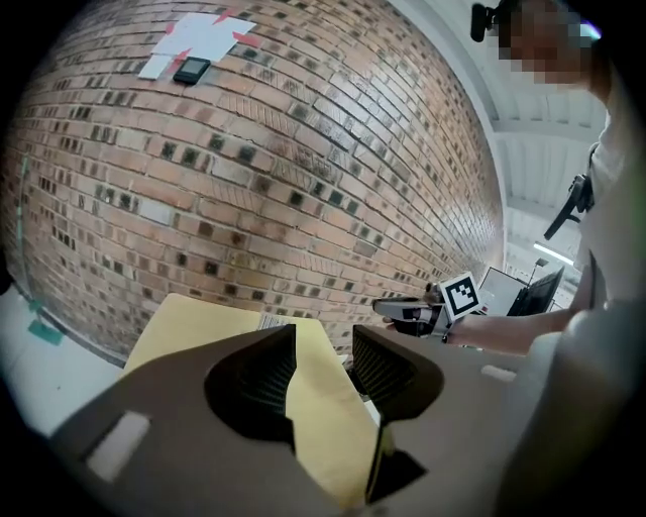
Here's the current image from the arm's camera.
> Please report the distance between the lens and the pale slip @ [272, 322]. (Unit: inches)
I'd say 15.2 inches.
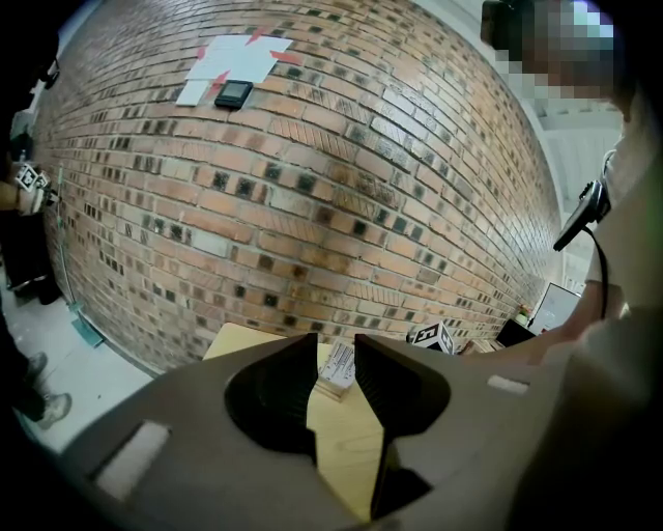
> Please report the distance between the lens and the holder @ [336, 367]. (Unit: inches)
I'd say 14.0 inches.
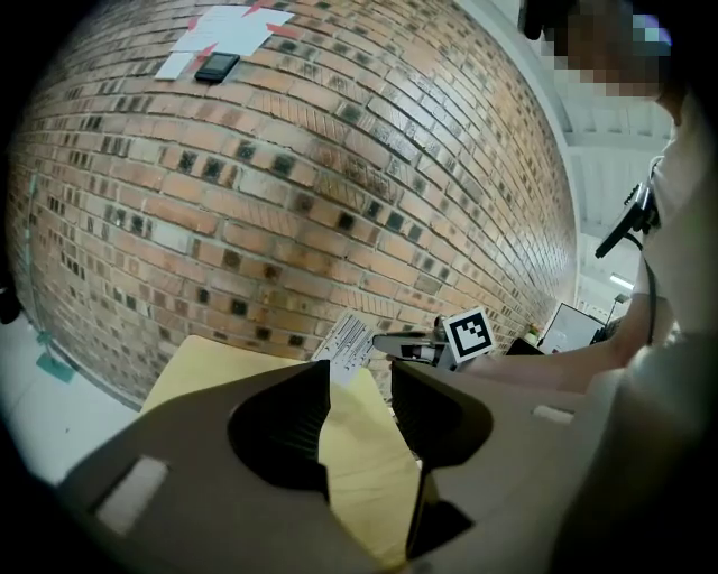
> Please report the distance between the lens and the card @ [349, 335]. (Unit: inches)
I'd say 12.3 inches.
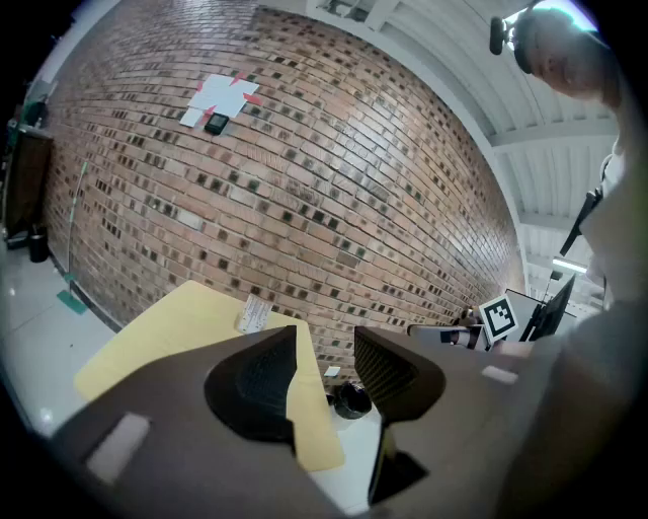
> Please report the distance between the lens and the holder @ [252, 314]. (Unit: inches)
I'd say 19.7 inches.
